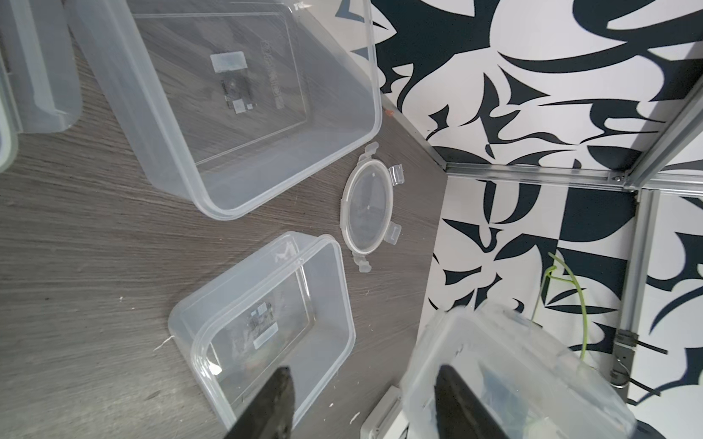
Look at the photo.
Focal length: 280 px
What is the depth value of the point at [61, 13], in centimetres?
I'd say 18.3 centimetres.
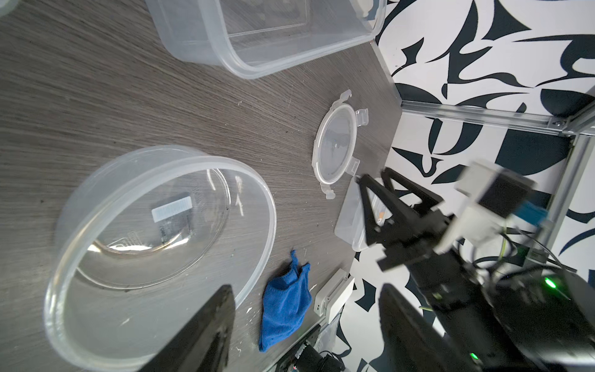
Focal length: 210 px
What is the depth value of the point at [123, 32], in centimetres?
I'd say 14.7 centimetres.
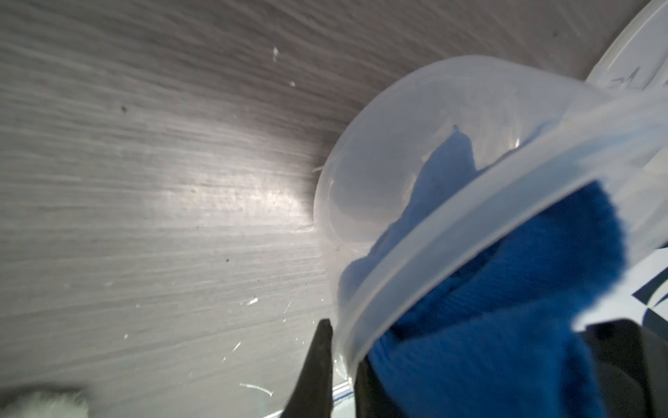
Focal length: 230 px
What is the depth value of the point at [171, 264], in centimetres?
I'd say 12.4 centimetres.
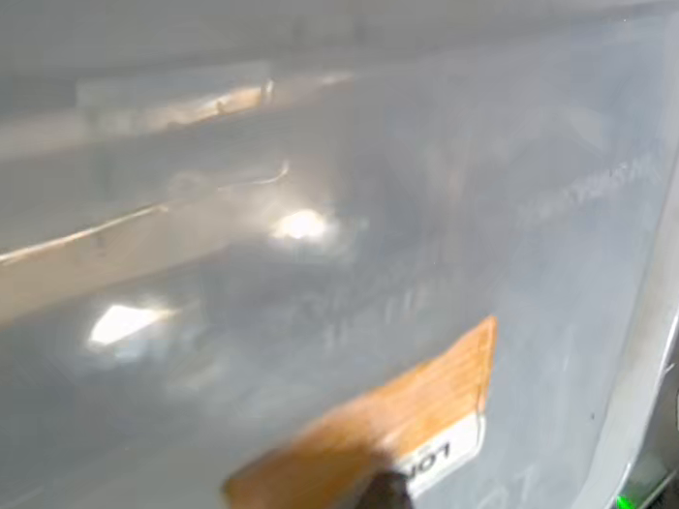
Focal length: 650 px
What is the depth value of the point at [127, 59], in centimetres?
I'd say 6.2 centimetres.
